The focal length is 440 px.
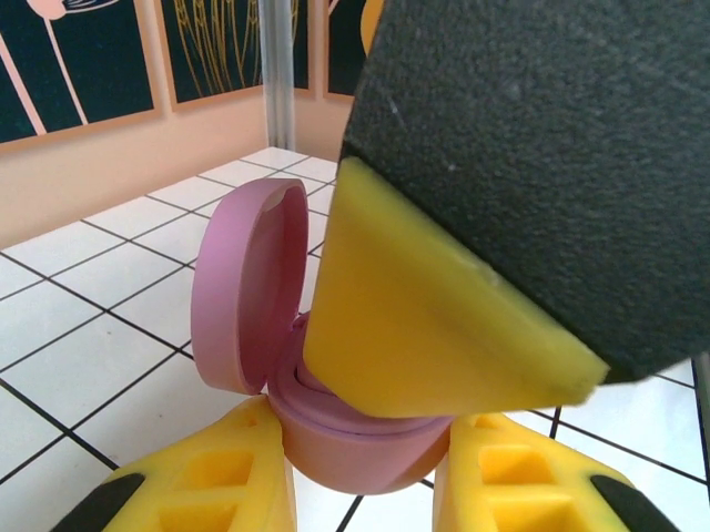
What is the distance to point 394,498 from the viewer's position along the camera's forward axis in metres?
0.28

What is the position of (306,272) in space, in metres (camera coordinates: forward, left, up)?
(0.494, 0.052, -0.004)

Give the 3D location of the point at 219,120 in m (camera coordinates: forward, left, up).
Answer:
(0.758, 0.232, 0.258)

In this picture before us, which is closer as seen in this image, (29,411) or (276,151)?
(29,411)

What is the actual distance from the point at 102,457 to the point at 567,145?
1.139 ft

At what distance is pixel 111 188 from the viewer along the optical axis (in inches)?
24.34

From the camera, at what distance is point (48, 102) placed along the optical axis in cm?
51.5

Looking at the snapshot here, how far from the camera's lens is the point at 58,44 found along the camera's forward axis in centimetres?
50.7

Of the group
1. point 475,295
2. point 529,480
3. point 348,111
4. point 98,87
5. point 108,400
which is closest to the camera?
point 475,295

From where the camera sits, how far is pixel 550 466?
64mm

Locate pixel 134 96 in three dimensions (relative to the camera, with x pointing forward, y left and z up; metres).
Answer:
(0.610, 0.306, 0.241)

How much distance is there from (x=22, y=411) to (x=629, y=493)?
1.290 ft

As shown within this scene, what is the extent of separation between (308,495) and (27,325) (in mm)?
313

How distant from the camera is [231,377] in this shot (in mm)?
74

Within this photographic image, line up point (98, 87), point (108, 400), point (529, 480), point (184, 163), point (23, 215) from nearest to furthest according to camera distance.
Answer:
point (529, 480) → point (108, 400) → point (23, 215) → point (98, 87) → point (184, 163)

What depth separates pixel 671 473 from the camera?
30.2cm

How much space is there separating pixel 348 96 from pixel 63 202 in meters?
0.49

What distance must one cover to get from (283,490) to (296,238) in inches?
2.70

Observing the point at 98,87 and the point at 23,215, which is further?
the point at 98,87

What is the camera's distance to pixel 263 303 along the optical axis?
10.8 centimetres

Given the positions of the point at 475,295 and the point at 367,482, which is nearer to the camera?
the point at 475,295

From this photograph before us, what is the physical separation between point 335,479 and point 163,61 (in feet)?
2.31

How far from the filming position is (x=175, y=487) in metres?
0.06
